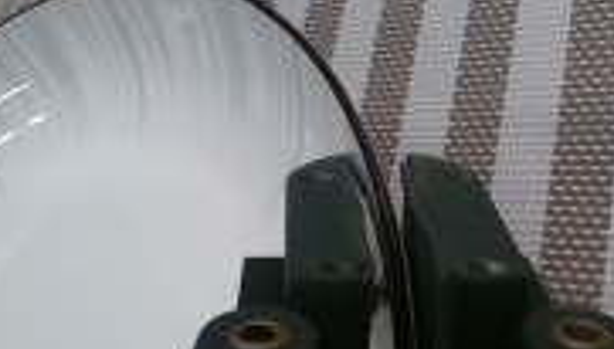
Of the spot at column 446, row 113 and the spot at column 473, row 293, the camera is farther from the spot at column 446, row 113.
The z-distance from the camera to the spot at column 425, row 232 is eighty-five millimetres.
The distance separating the spot at column 269, row 62 and the spot at column 59, row 76 is roughly sixty-six millimetres.
In this image, the depth of the spot at column 524, row 133 is roughly one hundred forty-one millimetres.
From the lens, the spot at column 269, row 62 is about one hundred forty-nine millimetres away.
The distance between the lens and the spot at column 45, row 116 is one hundred eighty-eight millimetres.
The spot at column 59, row 76 sits one hundred eighty-six millimetres from the camera.
